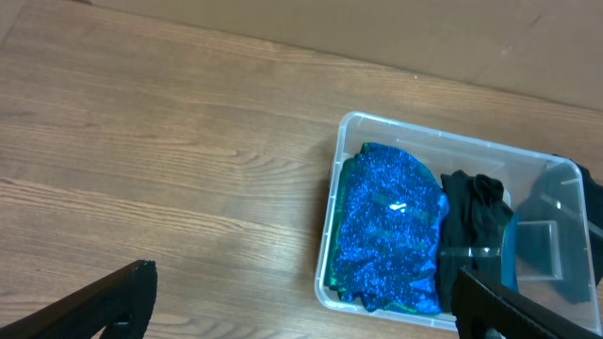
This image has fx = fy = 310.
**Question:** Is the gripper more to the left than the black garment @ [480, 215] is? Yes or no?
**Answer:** Yes

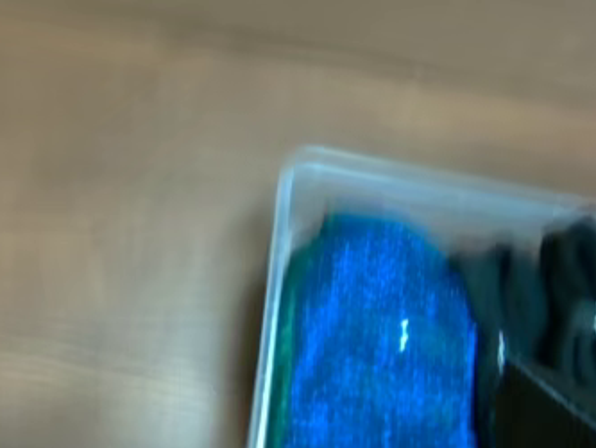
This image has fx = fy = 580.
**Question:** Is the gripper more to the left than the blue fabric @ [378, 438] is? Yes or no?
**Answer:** Yes

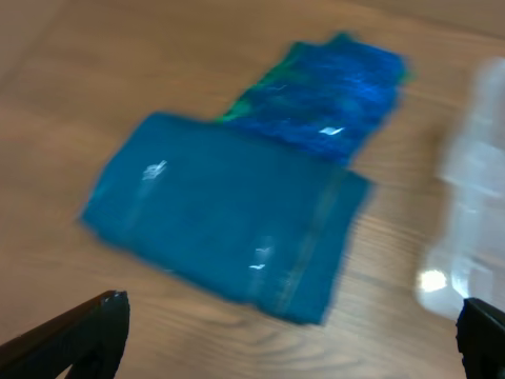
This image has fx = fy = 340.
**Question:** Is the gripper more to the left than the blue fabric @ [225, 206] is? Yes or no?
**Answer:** No

